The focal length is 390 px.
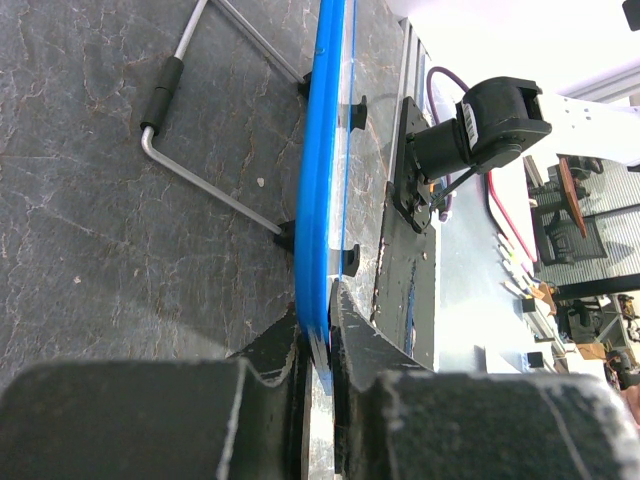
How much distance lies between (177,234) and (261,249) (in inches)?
2.42

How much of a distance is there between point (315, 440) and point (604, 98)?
869 millimetres

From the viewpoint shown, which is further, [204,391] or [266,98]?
[266,98]

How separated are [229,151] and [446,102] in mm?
569

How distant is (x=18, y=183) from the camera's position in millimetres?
159

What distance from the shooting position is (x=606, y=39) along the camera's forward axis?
2.232ft

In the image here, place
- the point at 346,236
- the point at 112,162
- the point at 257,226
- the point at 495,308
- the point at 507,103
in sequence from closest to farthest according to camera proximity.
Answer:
the point at 112,162 < the point at 257,226 < the point at 346,236 < the point at 507,103 < the point at 495,308

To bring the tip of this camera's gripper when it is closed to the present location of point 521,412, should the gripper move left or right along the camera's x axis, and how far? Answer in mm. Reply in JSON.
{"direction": "right", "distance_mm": 18}

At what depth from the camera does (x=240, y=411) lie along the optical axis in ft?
0.133

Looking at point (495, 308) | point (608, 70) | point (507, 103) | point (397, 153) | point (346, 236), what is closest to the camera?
point (346, 236)

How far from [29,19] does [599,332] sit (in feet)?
16.667

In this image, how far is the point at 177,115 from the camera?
0.230 m

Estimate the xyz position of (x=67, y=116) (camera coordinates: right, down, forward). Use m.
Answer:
(-0.120, -0.058, 0.180)

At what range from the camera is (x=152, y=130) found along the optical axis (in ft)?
0.696

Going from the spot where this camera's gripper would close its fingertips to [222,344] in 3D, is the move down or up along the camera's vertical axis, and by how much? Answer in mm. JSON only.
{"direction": "down", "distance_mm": 38}

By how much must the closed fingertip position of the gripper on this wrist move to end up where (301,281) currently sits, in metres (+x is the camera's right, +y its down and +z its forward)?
(-0.003, -0.011, -0.065)

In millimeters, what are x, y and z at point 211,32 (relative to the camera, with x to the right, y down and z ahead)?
(-80, -145, 271)

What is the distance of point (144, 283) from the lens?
19.0 cm

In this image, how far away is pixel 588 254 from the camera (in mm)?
4065

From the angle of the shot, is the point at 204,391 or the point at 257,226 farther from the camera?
the point at 257,226

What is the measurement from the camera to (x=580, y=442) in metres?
0.030

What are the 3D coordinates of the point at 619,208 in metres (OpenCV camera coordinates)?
(3.004, -0.332, 3.973)

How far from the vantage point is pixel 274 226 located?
0.272 m

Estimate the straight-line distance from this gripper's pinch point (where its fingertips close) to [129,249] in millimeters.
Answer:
102

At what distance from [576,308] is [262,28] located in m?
4.843

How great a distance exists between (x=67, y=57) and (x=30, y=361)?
0.461 ft

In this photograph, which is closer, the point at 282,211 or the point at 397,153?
the point at 282,211
